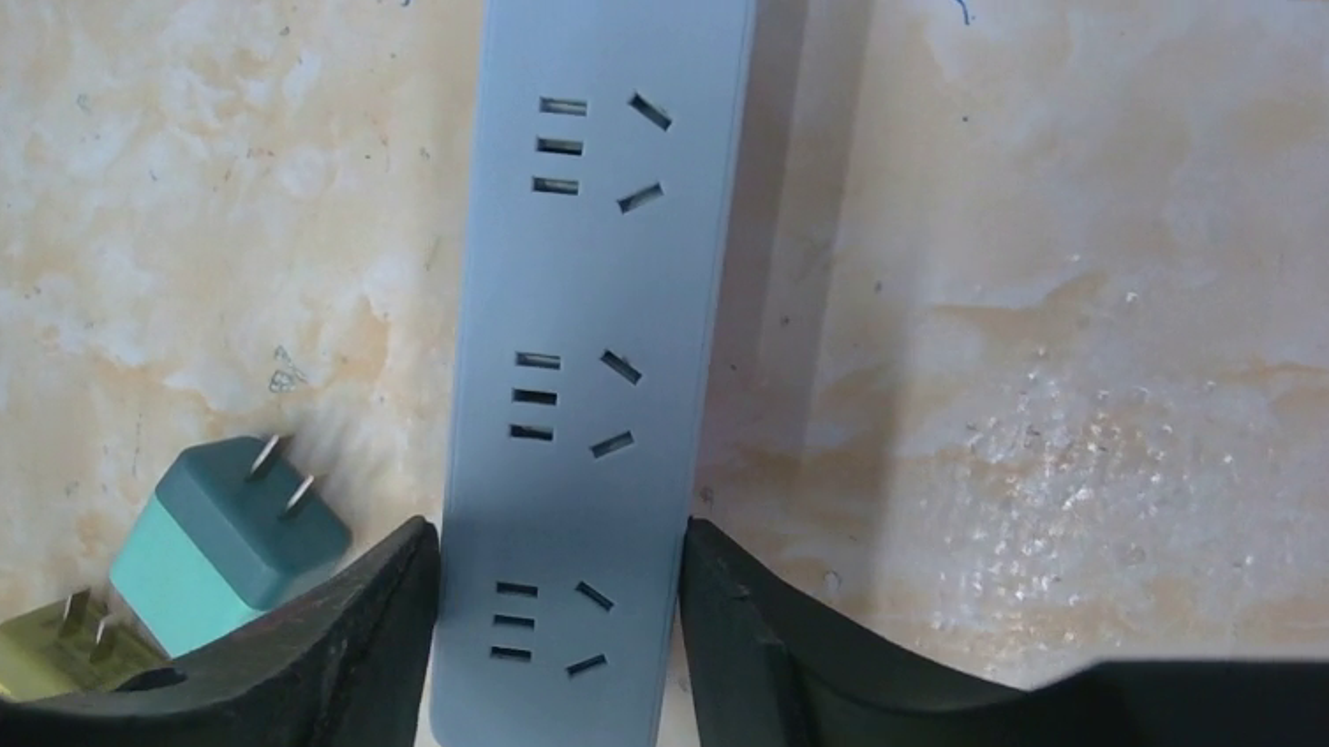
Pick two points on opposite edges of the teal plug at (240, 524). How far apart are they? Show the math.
Real size ≈ 5.2 cm
Edges: (127, 603), (311, 475)
Size in the image = sqrt((311 - 127)^2 + (603 - 475)^2) = 224 px
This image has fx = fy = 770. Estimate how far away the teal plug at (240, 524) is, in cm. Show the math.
Depth = focal length * real size / size in the image = 770 * 5.2 / 224 = 17.9 cm
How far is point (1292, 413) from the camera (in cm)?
12.4
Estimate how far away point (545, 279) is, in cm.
12.5
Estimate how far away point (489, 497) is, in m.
0.132
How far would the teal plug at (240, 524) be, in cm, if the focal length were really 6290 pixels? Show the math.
Depth = focal length * real size / size in the image = 6290 * 5.2 / 224 = 146.0 cm
